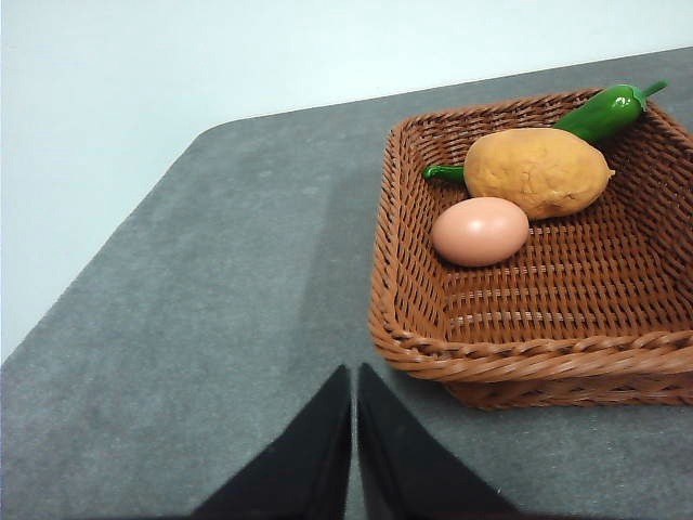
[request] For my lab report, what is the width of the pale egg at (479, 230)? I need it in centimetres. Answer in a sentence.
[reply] The physical width of the pale egg at (479, 230) comes out to 5.9cm.
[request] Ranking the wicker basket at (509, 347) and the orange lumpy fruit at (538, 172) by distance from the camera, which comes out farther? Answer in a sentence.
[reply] For the wicker basket at (509, 347) versus the orange lumpy fruit at (538, 172), the deeper object is the orange lumpy fruit.
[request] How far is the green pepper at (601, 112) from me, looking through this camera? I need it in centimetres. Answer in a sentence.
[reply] Relative to the camera, the green pepper at (601, 112) sits at a depth of 35.3cm.
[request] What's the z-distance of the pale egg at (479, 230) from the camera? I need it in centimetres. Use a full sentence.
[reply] The camera's distance to the pale egg at (479, 230) comes out to 29.7cm.
